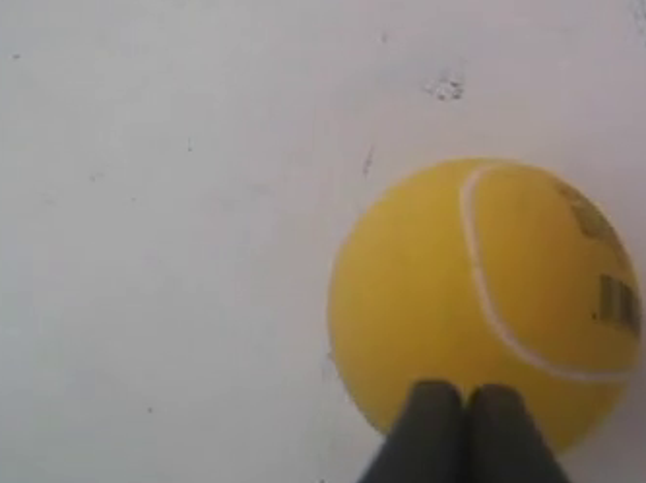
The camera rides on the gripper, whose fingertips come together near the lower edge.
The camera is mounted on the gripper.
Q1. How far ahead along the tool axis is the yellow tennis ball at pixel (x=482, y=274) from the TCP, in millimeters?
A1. It's 39 millimeters.

